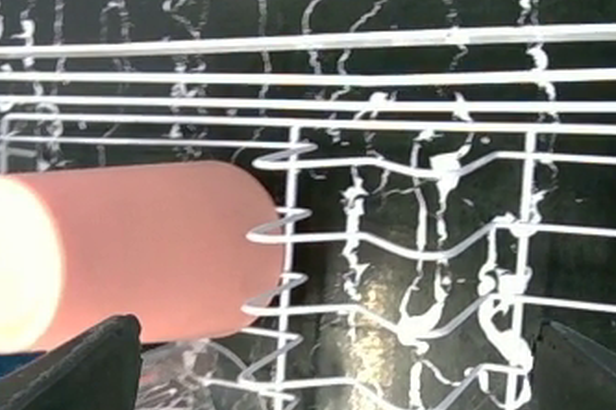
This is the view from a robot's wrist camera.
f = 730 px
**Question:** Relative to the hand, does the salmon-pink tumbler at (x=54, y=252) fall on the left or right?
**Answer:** Pretty sure it's left.

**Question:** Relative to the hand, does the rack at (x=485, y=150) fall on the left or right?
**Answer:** Pretty sure it's right.

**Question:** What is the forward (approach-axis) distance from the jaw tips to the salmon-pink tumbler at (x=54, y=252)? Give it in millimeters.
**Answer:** About 66 millimeters.

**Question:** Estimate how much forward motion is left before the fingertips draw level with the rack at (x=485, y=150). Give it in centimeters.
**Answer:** 16.7 centimeters more.

